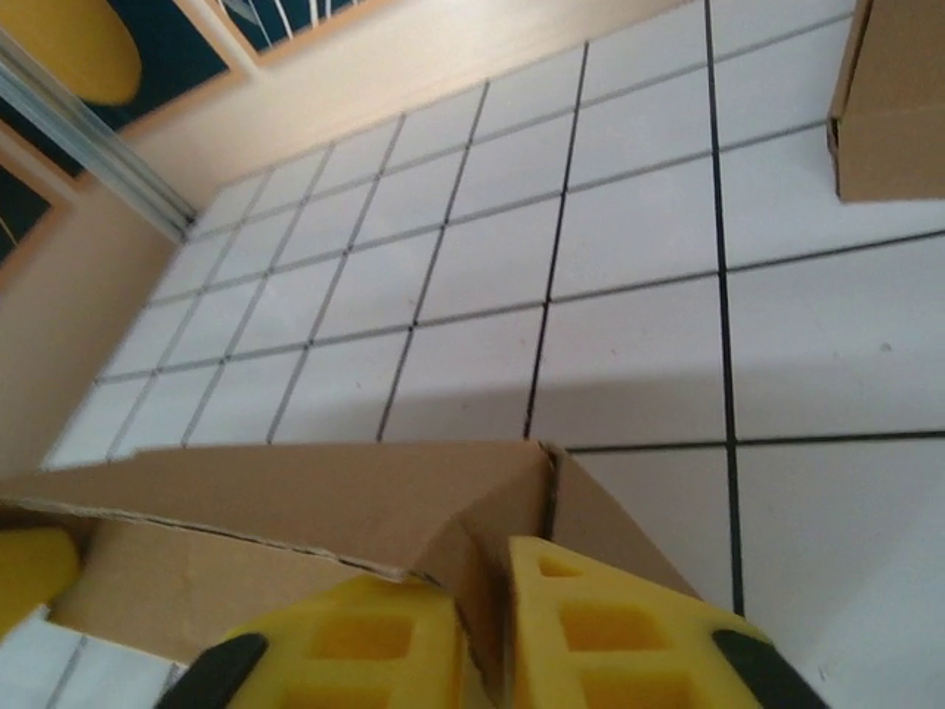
Input: Where is the box seen at (888,111) left-right relative to the gripper fingers, and how far? Use centimeters.
Output: right: 17.6 centimetres
Input: In the wrist camera's image, what's the vertical gap between the box seen at (888,111) and the gripper's pointing direction? Use centimeters.
Output: up: 5.7 centimetres
Input: Depth reading at the box seen at (888,111)? Use centimeters.
Output: 24.9 centimetres
